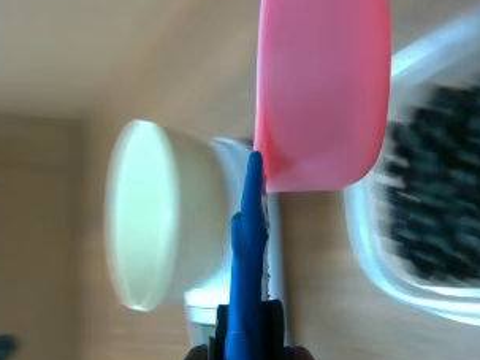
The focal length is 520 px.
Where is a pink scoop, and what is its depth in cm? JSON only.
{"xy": [327, 19], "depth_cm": 13.1}
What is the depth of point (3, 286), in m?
1.077
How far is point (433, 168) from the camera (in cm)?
23.3
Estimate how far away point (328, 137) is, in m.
0.136
